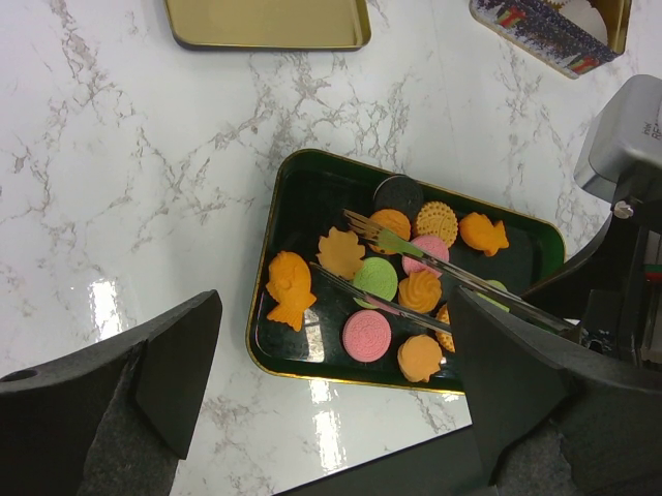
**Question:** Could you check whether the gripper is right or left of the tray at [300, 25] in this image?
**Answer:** right

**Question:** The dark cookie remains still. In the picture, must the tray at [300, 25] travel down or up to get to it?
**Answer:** down

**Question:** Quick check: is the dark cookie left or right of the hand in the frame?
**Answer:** right

